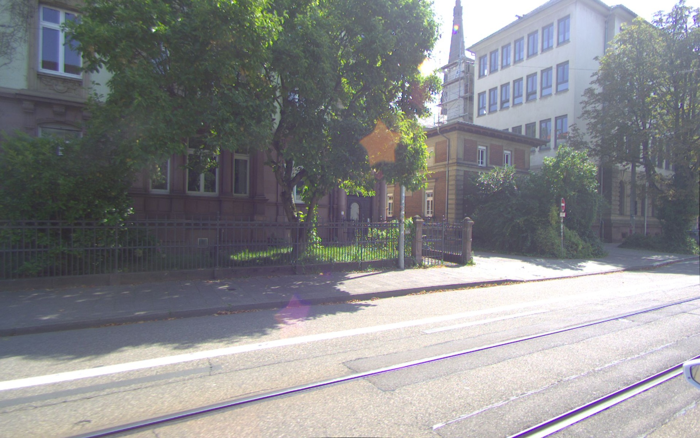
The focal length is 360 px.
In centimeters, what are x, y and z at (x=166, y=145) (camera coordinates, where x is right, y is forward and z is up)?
(-367, 708, 145)

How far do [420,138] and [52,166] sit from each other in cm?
813

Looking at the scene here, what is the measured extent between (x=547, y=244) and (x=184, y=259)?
16077 millimetres

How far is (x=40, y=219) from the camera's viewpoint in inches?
293

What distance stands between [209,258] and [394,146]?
646cm

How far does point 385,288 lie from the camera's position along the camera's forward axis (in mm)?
8690

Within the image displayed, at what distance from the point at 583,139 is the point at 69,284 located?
31.4 m

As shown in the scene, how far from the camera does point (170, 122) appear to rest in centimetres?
729

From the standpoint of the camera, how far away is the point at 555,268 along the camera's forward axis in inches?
524

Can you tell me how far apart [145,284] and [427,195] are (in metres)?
19.6

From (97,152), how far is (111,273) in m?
2.58

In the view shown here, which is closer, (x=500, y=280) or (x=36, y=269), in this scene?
(x=36, y=269)

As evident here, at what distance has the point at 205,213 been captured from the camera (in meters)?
12.8

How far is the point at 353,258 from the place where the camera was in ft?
37.0

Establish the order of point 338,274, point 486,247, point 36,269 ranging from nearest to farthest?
point 36,269, point 338,274, point 486,247

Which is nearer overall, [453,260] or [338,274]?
[338,274]

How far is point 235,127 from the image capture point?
24.8 ft

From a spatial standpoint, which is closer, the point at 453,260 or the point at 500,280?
the point at 500,280

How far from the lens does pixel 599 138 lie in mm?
25823

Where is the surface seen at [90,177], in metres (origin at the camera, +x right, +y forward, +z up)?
(-5.80, 7.96, 0.94)

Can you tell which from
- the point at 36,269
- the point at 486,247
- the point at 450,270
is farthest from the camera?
the point at 486,247

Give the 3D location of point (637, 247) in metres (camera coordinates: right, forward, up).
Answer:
(18.72, 23.58, -1.62)

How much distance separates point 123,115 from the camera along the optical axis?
22.4ft
